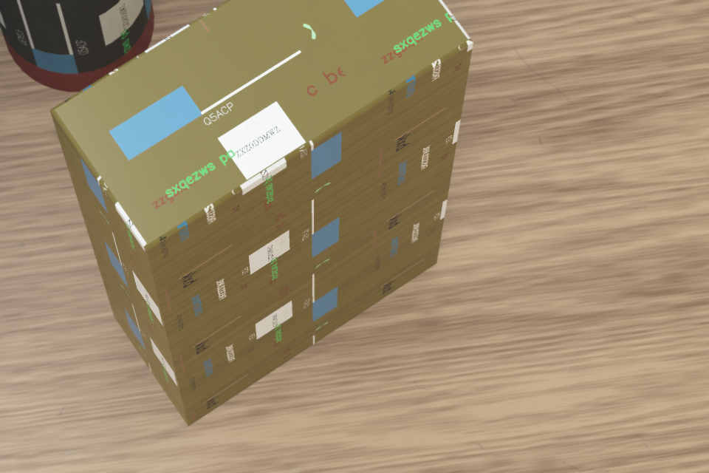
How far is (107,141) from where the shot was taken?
50.2cm

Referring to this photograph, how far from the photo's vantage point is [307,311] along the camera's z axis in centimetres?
62.5

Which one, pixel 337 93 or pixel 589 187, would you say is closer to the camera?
pixel 337 93

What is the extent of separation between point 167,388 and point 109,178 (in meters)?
0.154

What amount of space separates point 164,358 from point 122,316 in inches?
1.64

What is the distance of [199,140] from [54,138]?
0.187m

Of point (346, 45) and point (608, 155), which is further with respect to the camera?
point (608, 155)

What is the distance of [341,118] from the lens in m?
0.504

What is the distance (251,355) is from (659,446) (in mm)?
121

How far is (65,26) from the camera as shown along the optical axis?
0.638 m

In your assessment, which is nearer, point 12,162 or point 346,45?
point 346,45

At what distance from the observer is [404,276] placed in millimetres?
659

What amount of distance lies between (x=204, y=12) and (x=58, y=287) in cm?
9.5

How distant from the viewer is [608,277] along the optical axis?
26.39 inches

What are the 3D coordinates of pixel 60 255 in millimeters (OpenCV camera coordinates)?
(-85, 5, 670)

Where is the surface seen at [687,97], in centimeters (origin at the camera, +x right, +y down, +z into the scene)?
(9.9, -4.2, 68.8)

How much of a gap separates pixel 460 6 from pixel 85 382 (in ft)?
0.525

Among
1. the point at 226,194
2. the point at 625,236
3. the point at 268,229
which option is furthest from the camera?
the point at 625,236

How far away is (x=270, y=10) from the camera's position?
1.679ft

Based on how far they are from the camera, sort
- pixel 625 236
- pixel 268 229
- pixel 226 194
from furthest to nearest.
pixel 625 236, pixel 268 229, pixel 226 194

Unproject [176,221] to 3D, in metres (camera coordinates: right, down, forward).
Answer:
(-0.038, -0.003, 0.497)

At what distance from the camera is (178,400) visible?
0.635 metres

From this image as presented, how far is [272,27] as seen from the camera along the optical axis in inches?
20.10
